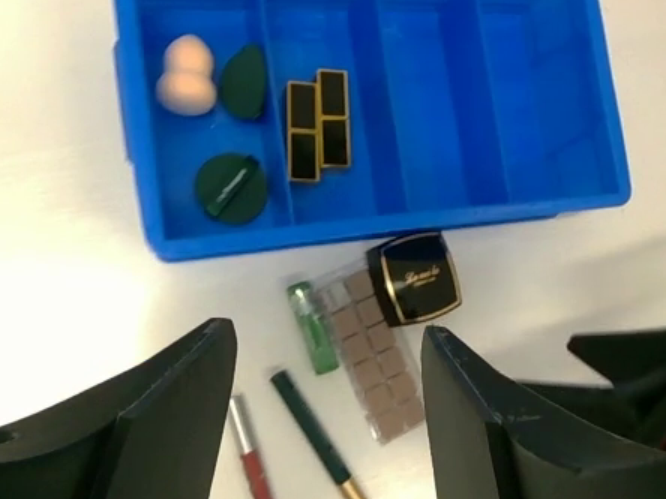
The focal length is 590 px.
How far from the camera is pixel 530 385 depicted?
1.065 ft

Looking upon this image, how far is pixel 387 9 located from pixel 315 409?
32.1 centimetres

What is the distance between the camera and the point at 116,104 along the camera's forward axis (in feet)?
1.38

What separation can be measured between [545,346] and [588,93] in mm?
208

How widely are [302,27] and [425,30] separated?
106 millimetres

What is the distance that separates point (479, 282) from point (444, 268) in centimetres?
4.8

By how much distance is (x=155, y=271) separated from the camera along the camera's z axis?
1.354ft

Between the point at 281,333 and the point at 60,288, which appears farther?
the point at 281,333

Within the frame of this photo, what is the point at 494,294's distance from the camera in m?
0.48

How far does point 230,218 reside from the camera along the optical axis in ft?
1.38

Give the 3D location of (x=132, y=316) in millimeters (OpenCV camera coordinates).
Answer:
(-137, 46, 405)

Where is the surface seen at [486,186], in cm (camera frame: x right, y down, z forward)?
(11.9, -4.8, 45.3)

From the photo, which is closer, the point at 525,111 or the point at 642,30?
the point at 525,111

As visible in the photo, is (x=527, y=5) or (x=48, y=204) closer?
(x=48, y=204)

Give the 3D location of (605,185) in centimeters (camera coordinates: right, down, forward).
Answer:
(20.7, -4.9, 44.4)

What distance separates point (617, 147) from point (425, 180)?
14.5 cm

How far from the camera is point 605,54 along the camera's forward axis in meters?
0.44

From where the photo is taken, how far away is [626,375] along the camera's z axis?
14.77 inches

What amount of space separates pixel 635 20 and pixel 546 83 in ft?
0.51

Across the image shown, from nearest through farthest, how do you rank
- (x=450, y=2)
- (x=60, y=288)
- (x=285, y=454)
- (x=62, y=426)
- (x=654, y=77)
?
1. (x=62, y=426)
2. (x=60, y=288)
3. (x=285, y=454)
4. (x=450, y=2)
5. (x=654, y=77)

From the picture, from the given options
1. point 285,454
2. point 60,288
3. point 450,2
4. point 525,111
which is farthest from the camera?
point 525,111

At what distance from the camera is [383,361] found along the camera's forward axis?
1.441 feet

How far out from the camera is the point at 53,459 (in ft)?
0.21
